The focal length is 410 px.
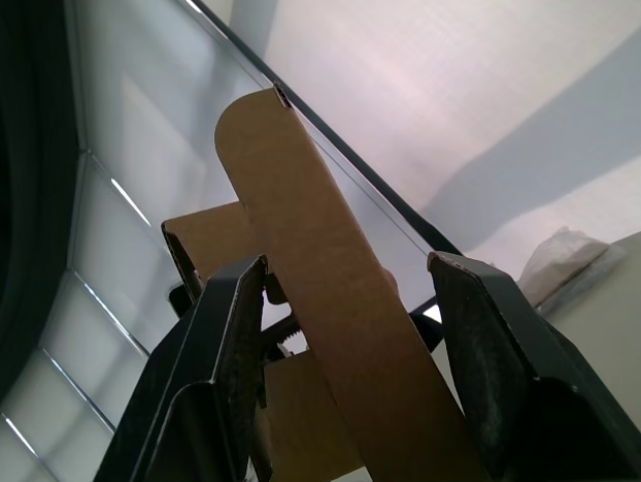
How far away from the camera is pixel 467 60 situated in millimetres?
742

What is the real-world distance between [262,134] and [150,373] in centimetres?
6.3

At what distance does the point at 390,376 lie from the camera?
85 millimetres

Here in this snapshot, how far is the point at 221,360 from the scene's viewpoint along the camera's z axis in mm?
64

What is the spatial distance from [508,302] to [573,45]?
28.79 inches

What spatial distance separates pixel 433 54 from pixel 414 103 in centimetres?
10.5

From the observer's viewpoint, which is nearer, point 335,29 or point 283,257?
point 283,257

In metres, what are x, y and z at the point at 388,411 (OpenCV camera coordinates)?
(0.014, 0.035, 0.082)

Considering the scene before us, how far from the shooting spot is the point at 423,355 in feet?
0.282

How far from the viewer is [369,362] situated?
0.282 ft

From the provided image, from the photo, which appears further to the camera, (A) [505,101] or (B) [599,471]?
(A) [505,101]

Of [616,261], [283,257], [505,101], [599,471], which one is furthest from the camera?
[505,101]

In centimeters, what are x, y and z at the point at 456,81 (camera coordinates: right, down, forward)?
(26.2, -30.9, 77.4)

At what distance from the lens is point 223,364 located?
64 millimetres

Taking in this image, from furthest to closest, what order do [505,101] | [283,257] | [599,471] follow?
[505,101] > [283,257] > [599,471]

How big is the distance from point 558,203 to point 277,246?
2.775ft

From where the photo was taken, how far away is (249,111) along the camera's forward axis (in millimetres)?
104

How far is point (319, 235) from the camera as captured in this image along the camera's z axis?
0.310ft

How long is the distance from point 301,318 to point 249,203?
0.030 m

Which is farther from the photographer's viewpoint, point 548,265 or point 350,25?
point 350,25

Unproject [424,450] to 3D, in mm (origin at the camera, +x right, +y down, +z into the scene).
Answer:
(20, 41, 79)

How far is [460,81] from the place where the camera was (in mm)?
770
